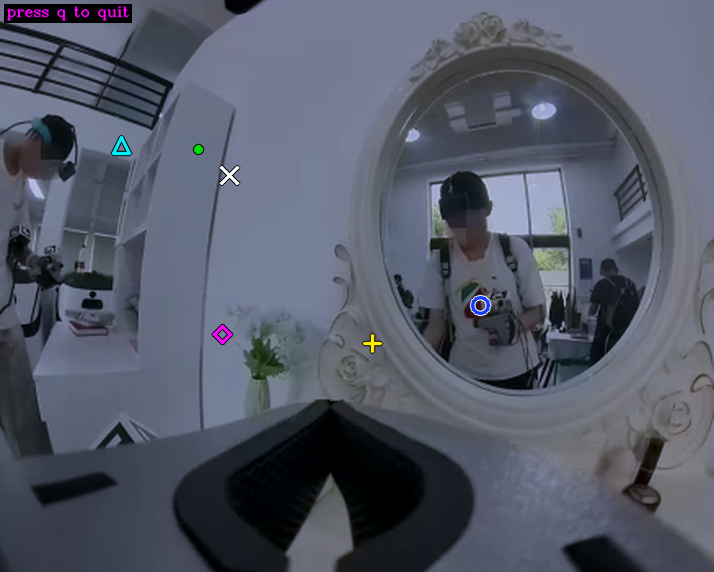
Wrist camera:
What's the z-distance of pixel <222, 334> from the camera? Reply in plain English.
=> The depth of pixel <222, 334> is 74.4 centimetres.
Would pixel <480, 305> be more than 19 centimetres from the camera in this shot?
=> yes
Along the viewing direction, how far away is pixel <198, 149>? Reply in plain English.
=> Pixel <198, 149> lies at roughly 78.3 centimetres from the camera.
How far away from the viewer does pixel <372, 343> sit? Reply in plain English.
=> Pixel <372, 343> is at a depth of 42.2 centimetres.
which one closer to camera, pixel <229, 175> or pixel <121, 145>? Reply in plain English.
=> Of the two, pixel <229, 175> and pixel <121, 145>, the one nearest the camera is pixel <229, 175>.
